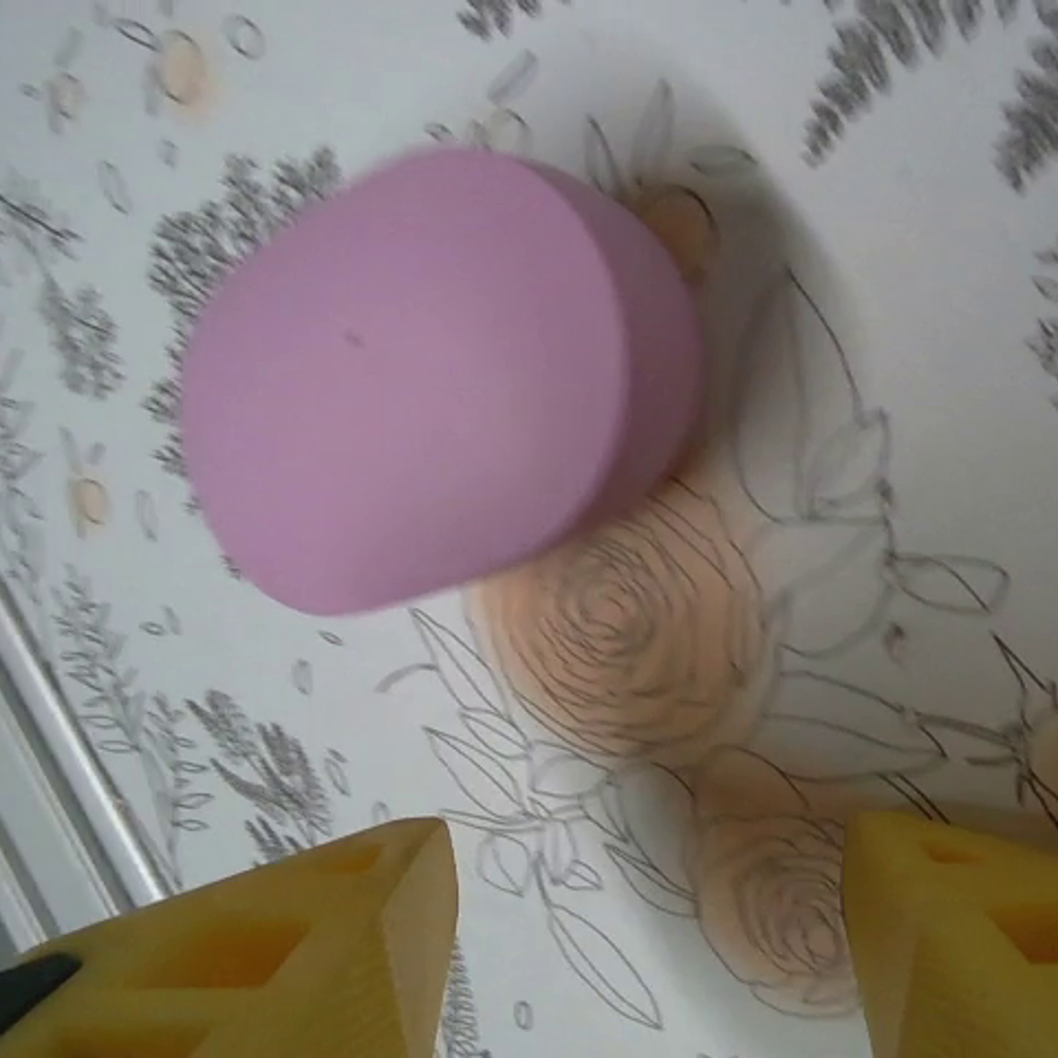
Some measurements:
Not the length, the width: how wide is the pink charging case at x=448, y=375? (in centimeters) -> Somewhere near 3.9 cm.
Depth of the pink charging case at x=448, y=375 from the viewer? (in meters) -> It's 0.079 m away.
